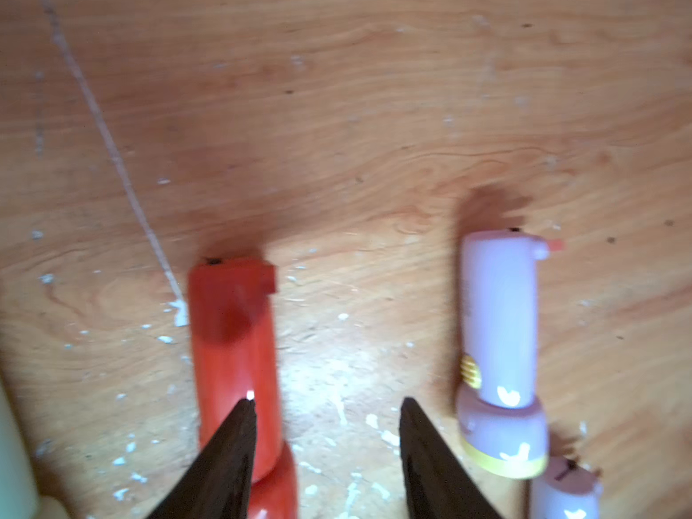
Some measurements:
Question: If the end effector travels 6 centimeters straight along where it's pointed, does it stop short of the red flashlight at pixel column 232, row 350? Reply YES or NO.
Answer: NO.

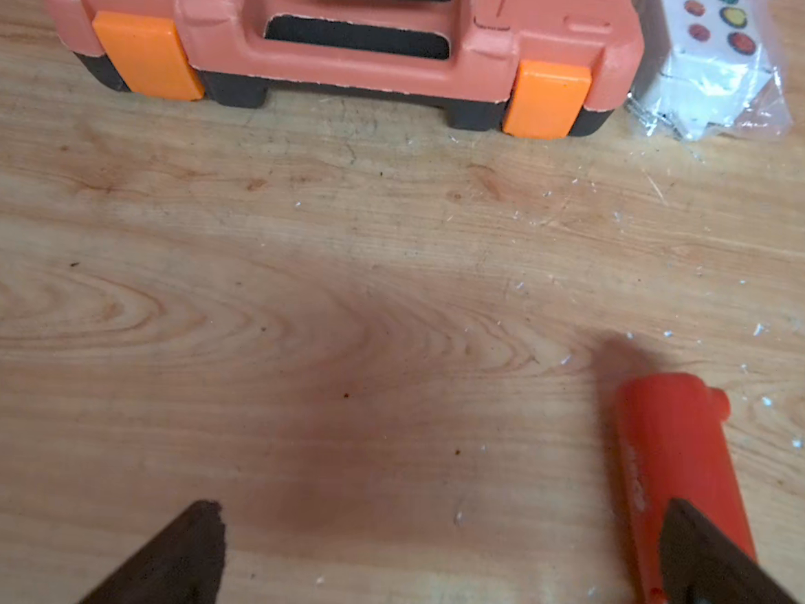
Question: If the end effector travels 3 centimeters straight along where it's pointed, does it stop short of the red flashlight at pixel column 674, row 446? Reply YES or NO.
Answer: YES.

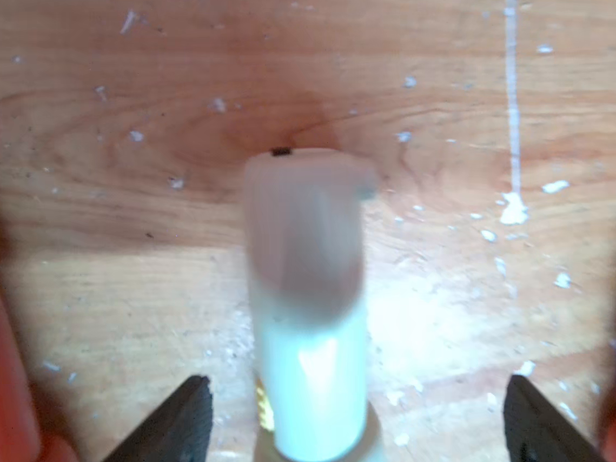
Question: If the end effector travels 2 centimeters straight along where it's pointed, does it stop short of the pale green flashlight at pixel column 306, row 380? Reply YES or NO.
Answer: NO.

